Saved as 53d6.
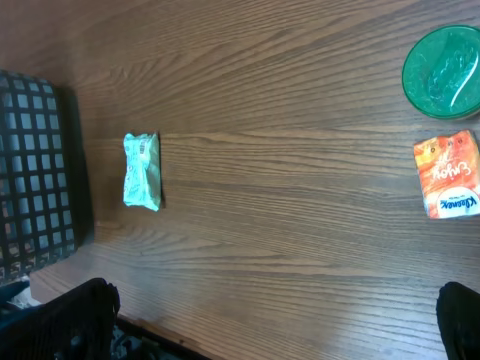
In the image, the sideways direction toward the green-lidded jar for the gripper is right.
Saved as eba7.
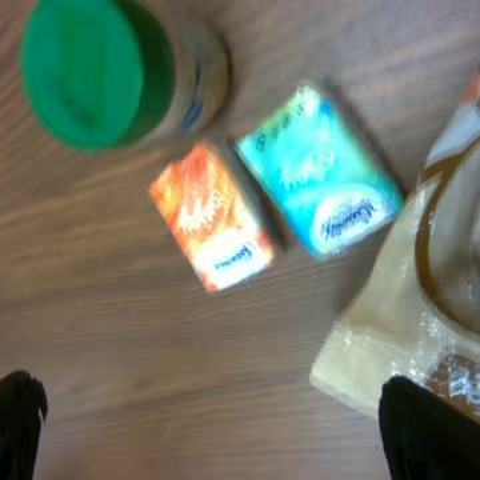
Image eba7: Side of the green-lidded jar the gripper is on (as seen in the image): right
